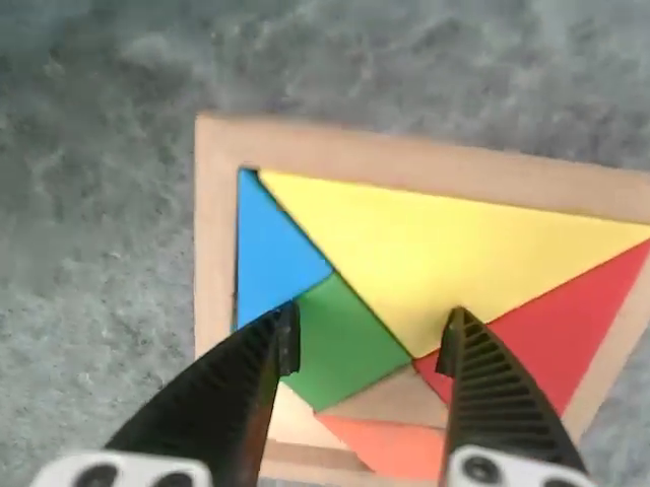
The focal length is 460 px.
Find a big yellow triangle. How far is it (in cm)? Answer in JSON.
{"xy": [418, 254], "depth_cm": 11.6}
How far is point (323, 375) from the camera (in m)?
0.139
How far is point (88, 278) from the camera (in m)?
0.129
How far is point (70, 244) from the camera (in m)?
0.124
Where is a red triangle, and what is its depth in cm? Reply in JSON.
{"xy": [556, 332], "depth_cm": 12.8}
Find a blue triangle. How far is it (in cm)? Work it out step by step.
Pixel: (280, 264)
Edge pixels: (238, 249), (316, 249)
Size in pixels = 316 - 238 = 78 px
True size ~ 2.0 cm
Depth = focal length * true size / size in pixels = 460 * 2.0 / 78 = 11.8 cm
